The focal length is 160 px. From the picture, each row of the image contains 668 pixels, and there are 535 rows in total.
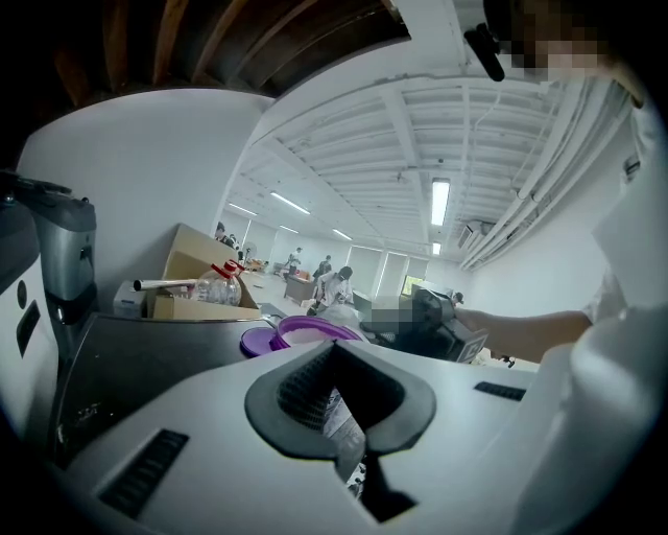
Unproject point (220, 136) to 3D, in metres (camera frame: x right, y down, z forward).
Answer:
(-0.888, -1.009, 0.888)

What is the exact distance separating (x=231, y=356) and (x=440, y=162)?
2331 millimetres

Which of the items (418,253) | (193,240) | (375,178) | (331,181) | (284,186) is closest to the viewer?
(193,240)

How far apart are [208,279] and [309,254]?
3.75 metres

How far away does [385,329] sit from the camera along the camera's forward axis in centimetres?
20.3

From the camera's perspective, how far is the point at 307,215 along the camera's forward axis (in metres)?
4.18

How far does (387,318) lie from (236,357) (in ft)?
1.21

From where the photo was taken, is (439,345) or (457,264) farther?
(457,264)

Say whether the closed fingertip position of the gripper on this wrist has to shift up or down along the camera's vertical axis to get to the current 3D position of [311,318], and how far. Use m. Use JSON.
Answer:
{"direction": "down", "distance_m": 0.070}

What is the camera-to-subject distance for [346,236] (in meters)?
4.14

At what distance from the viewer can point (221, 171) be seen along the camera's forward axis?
103.0cm

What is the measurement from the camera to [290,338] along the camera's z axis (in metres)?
0.29

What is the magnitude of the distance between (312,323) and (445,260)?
14.189 feet

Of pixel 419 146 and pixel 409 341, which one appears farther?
pixel 419 146

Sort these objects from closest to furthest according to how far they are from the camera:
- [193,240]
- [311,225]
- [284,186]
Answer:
1. [193,240]
2. [284,186]
3. [311,225]

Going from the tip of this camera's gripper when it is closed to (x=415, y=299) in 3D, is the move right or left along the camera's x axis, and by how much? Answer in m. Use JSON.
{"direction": "right", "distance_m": 0.128}

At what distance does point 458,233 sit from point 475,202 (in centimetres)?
128.7

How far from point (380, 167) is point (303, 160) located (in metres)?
1.23

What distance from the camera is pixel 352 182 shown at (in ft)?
8.48

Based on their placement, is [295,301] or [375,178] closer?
[375,178]

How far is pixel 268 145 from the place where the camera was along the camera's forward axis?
179.3 cm

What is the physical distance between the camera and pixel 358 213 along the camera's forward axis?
12.605 ft

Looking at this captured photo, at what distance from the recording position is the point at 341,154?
1.92 metres

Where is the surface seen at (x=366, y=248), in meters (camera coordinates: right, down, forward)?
(0.902, -0.409, 4.129)

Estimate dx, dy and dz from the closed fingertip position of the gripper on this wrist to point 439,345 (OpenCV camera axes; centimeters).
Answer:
(13.5, 5.6, 6.4)

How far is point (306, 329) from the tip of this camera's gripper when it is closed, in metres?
0.25

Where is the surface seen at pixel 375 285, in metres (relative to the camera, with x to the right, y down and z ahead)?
(1.076, 0.567, 3.919)
